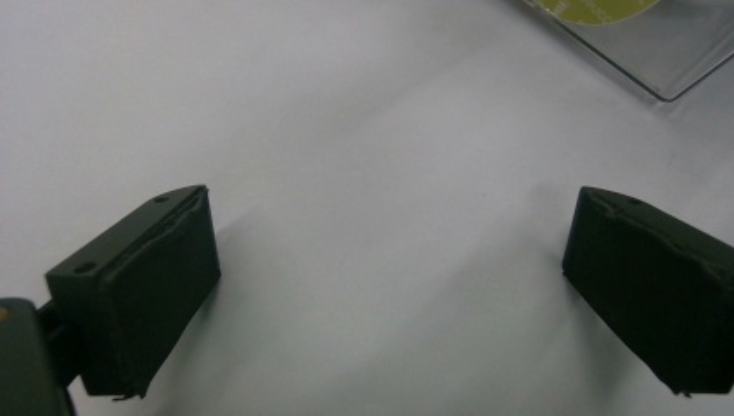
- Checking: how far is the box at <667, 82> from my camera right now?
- 12.2 cm
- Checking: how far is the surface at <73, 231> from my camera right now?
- 10.2 cm
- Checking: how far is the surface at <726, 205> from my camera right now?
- 10.5 cm
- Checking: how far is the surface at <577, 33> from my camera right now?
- 13.1 cm
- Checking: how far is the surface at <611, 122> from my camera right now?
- 11.7 cm
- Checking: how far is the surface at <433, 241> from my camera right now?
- 10.1 cm
